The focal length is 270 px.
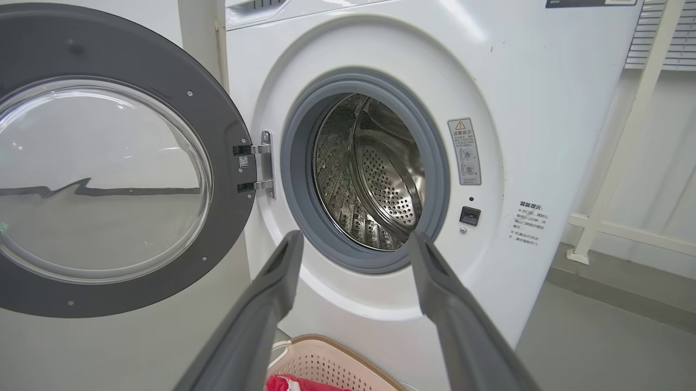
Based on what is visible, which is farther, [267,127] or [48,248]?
[267,127]

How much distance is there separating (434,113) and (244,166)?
35.8 centimetres

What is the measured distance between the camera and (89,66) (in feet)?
1.090

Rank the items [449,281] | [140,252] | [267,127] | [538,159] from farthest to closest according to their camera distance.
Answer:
[267,127], [140,252], [538,159], [449,281]

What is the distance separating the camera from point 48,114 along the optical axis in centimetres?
31.5

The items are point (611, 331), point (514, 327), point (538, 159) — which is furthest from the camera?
point (611, 331)

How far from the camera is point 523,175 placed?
0.276 meters

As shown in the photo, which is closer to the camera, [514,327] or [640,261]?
[514,327]

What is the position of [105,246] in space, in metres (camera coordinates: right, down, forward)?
(-0.367, 0.081, 0.395)

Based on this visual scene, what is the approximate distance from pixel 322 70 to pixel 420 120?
0.176 m

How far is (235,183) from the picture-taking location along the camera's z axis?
1.667 ft

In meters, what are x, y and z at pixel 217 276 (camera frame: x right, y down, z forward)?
(-0.435, 0.281, 0.900)

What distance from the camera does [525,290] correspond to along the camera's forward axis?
0.993 feet

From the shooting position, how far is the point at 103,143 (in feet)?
1.172

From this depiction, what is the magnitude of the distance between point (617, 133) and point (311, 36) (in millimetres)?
1028

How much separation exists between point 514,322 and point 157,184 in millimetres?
543

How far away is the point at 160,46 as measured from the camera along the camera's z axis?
0.377m

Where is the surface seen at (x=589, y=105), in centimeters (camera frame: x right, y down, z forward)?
(22.1, -8.0, 23.1)

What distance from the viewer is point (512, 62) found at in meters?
0.257

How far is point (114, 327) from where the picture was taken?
0.684 metres

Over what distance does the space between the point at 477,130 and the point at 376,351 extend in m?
0.409

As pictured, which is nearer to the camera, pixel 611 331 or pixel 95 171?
pixel 95 171

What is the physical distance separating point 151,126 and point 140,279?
25.8 centimetres
